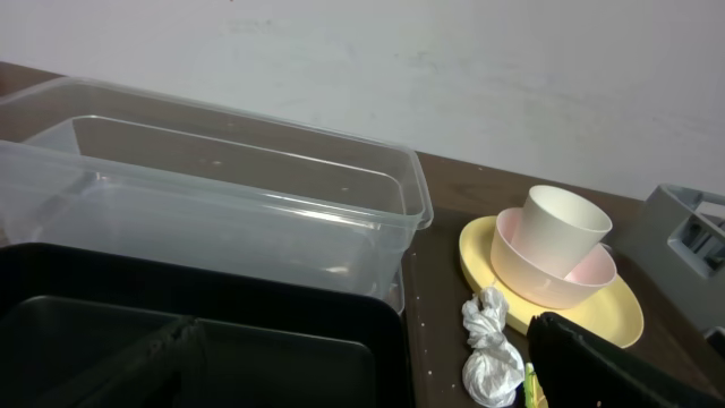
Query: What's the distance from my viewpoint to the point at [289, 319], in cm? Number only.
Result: 27.1
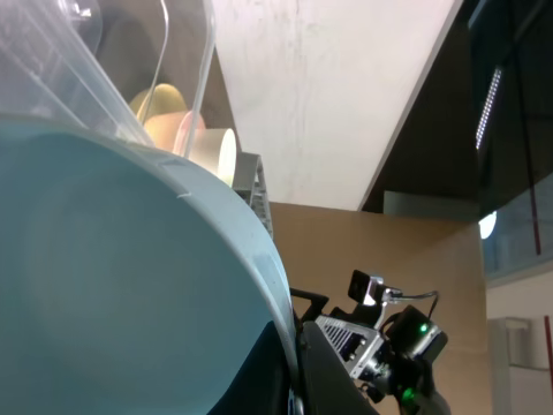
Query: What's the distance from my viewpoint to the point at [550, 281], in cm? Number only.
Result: 211.5
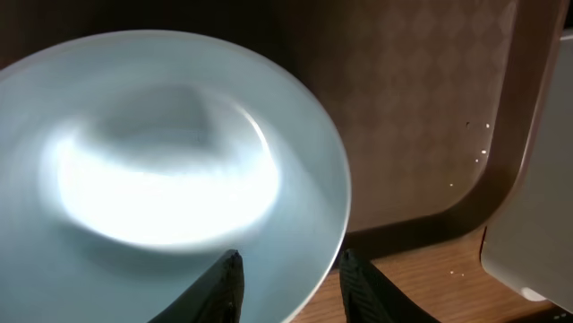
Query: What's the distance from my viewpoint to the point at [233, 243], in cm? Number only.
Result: 13.9
